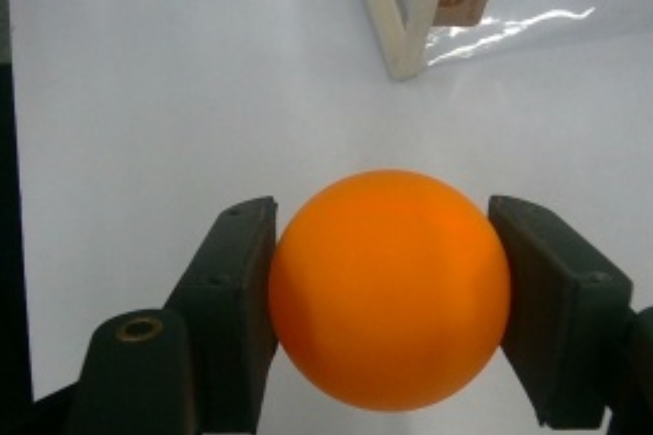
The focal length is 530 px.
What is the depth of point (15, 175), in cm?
33.1
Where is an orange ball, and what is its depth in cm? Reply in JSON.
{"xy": [390, 269], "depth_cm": 8.7}
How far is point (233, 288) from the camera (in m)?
0.077
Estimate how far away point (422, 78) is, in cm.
21.2
